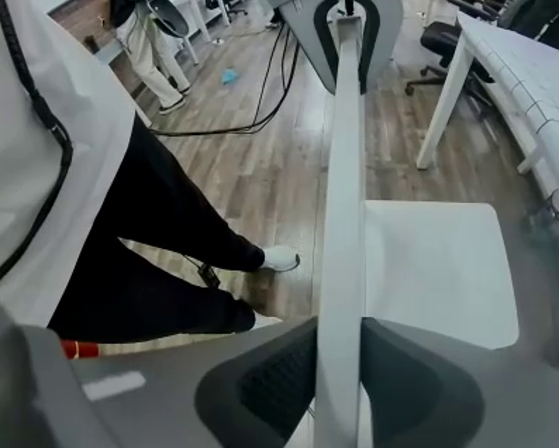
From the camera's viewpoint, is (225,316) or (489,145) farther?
(489,145)

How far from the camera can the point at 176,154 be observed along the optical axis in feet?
5.114

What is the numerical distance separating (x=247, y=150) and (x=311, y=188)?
1.753 ft

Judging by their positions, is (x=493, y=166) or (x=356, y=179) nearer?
(x=356, y=179)

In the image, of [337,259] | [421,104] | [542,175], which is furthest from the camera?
[421,104]

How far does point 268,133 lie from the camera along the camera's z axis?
137.0cm

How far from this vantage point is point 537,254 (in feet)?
1.831

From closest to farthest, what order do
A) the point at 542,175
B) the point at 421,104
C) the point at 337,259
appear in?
the point at 337,259 → the point at 542,175 → the point at 421,104

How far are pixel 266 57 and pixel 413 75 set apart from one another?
57.72 inches

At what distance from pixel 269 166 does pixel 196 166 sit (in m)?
0.532

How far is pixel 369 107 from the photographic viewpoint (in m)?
1.242

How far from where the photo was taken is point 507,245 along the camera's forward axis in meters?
0.645

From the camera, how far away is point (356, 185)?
12.0 centimetres

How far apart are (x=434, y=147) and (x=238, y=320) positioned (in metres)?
1.126

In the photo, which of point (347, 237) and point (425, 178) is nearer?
point (347, 237)

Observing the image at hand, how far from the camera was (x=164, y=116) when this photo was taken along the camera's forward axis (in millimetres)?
1885

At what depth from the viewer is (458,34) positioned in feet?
2.438

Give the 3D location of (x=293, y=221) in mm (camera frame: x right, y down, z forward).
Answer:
(67, -10, 1056)

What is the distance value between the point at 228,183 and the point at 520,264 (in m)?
1.640

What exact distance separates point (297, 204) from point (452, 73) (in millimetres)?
888

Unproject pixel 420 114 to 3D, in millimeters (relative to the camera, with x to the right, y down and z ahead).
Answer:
(895, -748, 1106)

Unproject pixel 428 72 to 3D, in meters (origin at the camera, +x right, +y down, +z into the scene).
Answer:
(1.161, -1.309, 1.249)

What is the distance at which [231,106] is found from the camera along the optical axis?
1.630 metres
